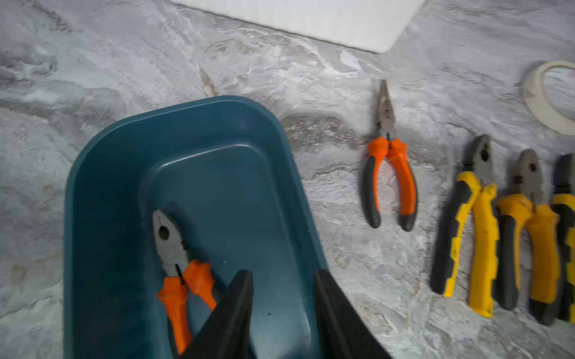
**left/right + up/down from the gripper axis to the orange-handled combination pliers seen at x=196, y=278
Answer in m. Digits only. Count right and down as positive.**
-0.076, 0.071

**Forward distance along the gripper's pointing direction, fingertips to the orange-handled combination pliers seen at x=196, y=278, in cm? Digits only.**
5.4

